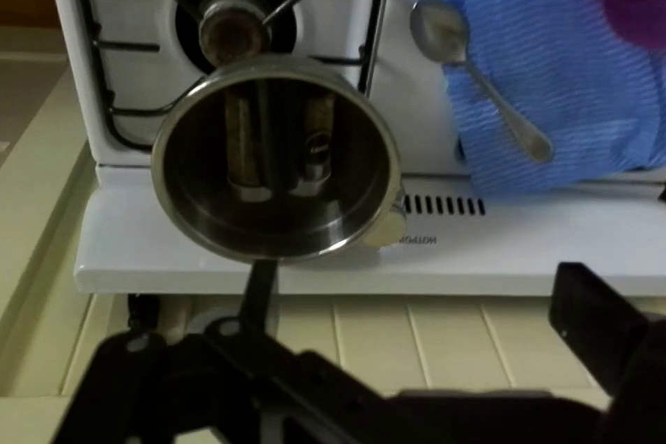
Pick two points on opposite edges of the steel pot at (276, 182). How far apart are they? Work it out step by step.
True span ≈ 16.8 cm
Opposite edges: (152, 172), (395, 144)
Span in pixels = √((395 - 152)² + (172 - 144)²) = 245 px
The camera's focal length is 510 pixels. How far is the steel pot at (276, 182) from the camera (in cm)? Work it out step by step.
Distance = focal length · true span / span in pixels = 510 · 16.8 / 245 = 35.0 cm
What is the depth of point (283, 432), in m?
0.098
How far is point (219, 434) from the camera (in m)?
0.115
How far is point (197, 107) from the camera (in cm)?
35.4
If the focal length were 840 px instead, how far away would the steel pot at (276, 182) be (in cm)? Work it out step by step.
Distance = focal length · true span / span in pixels = 840 · 16.8 / 245 = 57.6 cm
